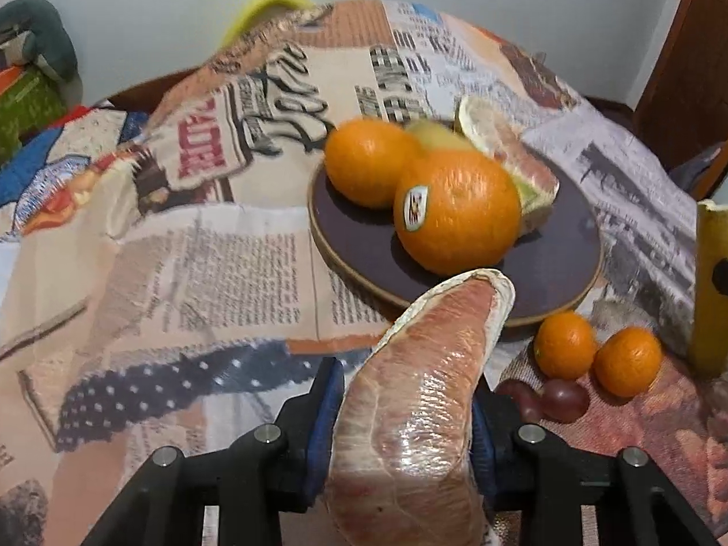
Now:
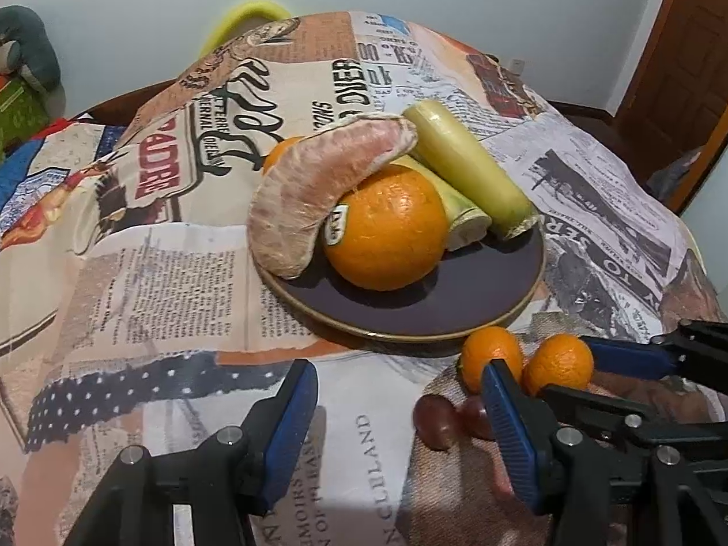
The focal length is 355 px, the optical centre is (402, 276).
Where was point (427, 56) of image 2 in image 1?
[462, 45]
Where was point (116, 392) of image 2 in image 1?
[168, 385]
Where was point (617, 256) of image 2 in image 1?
[661, 248]
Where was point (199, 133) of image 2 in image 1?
[241, 115]
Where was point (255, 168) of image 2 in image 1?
[306, 150]
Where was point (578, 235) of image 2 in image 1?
[626, 227]
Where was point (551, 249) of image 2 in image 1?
[605, 240]
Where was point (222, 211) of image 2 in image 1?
[276, 193]
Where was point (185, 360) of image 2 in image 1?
[252, 349]
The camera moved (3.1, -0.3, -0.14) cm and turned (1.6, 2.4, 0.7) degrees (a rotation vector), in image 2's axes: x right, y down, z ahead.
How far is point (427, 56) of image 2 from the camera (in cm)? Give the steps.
Same point in image 1: (462, 45)
Lens distortion: too large to triangulate
Estimated depth ≈ 49.6 cm
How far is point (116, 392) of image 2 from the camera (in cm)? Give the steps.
Same point in image 1: (168, 385)
Lens distortion: too large to triangulate
Estimated depth ≈ 12.5 cm
